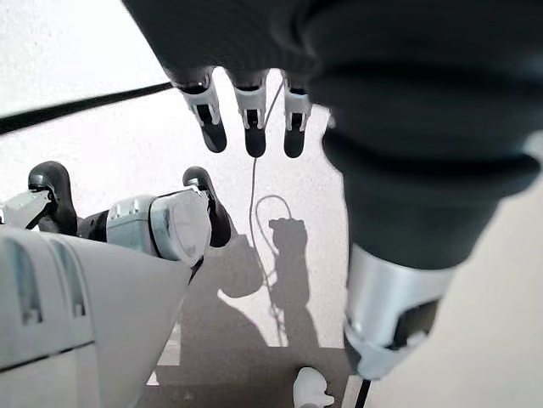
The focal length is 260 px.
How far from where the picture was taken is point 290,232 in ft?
2.129

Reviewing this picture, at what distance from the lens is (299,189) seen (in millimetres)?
630

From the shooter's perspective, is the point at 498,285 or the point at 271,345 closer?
the point at 498,285

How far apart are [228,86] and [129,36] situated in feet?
0.688

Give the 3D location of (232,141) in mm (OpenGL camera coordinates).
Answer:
(-79, 189, -591)

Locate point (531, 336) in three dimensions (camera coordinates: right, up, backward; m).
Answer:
(0.404, -0.170, -0.395)

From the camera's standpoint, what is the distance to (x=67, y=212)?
0.569 m

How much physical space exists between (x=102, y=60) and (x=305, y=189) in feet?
1.636

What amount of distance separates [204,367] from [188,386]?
0.219 ft

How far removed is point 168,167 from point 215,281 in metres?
0.298

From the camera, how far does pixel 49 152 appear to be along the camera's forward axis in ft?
1.811

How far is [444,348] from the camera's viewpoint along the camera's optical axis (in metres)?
0.555

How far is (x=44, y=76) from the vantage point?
0.521 metres

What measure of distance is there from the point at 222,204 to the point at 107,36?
39.6 cm

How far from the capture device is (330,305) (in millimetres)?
696

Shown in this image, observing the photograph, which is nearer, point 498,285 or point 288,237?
point 498,285

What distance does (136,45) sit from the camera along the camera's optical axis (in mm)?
528

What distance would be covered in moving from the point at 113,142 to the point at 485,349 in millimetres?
828

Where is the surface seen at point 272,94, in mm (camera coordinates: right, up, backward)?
(13, 289, -582)

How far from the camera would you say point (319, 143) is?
612 mm
